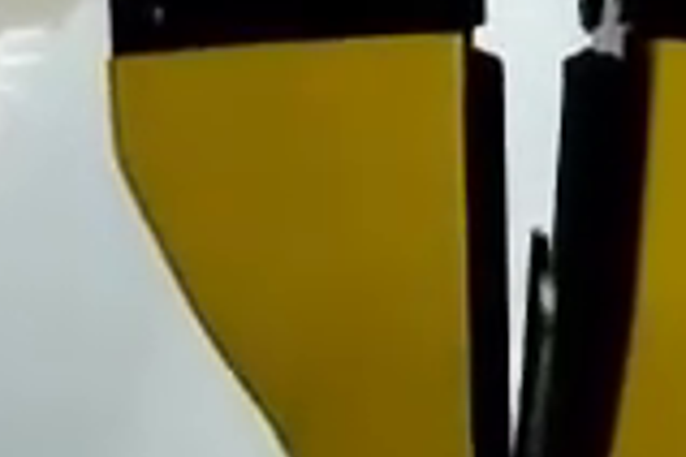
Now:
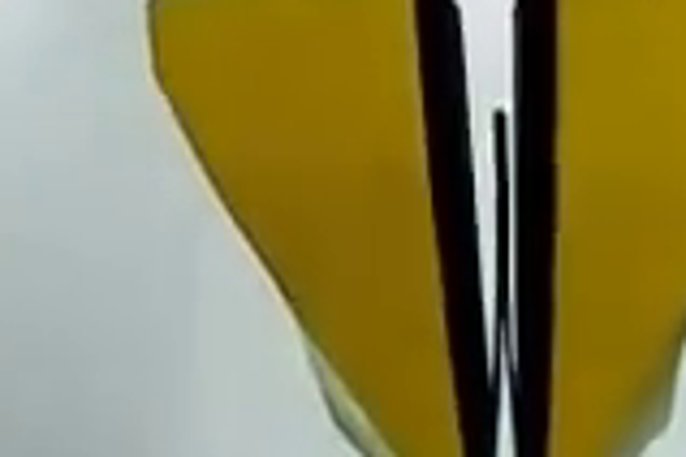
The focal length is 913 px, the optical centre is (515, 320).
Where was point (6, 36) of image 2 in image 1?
[74, 125]
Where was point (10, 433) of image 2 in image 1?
out of view
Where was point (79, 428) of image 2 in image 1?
out of view
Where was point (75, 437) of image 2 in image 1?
out of view
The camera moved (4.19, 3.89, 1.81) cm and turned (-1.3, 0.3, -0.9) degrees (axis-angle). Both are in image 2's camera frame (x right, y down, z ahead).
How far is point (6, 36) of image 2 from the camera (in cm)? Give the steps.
Same point in image 1: (74, 125)
Lens distortion: too large to triangulate
Depth by eye ≈ 46.2 cm
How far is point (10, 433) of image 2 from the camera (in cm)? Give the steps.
Same point in image 1: out of view, so can't triangulate
Depth by eye ≈ 25.3 cm
